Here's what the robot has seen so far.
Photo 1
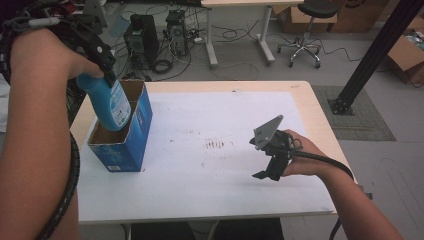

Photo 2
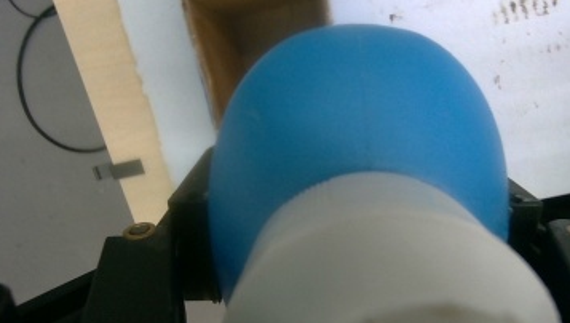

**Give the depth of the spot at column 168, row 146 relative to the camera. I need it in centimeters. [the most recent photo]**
45cm

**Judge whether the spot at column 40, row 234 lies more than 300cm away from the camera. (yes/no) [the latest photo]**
no

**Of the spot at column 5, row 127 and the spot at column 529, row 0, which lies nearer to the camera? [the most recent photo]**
the spot at column 529, row 0

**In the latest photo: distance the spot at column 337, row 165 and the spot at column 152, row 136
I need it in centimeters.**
43cm

